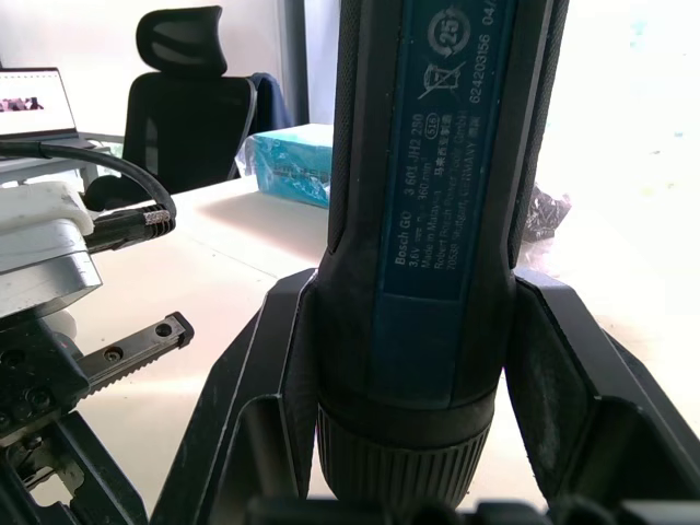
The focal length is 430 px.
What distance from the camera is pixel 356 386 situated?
0.079m

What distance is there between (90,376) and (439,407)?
11.8cm

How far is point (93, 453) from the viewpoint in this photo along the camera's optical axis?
0.416 ft

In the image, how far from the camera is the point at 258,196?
0.612 meters

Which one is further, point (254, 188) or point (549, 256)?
point (254, 188)

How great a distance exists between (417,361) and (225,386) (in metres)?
0.033

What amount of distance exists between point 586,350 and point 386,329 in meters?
0.031

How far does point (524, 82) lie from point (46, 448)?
15.9 cm

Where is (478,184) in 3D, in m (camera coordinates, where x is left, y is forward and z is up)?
(-0.020, 0.065, 0.011)

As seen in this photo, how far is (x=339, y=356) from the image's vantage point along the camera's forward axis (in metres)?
0.080

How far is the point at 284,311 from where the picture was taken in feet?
0.241

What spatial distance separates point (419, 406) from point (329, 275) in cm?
2.9

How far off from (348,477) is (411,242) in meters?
0.053

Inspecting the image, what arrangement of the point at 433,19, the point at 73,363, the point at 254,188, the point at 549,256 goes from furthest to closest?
1. the point at 254,188
2. the point at 549,256
3. the point at 73,363
4. the point at 433,19

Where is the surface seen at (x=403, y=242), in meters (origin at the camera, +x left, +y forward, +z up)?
(-0.008, 0.069, 0.003)

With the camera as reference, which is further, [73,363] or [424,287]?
[73,363]

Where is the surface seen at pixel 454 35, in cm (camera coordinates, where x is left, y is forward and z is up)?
(-1.5, 6.0, 3.2)

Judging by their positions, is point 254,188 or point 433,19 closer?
point 433,19

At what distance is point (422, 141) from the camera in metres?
0.064

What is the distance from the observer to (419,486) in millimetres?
84

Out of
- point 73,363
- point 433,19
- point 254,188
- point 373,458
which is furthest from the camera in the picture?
point 254,188

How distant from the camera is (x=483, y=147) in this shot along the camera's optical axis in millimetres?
64

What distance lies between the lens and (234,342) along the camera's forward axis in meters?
0.067
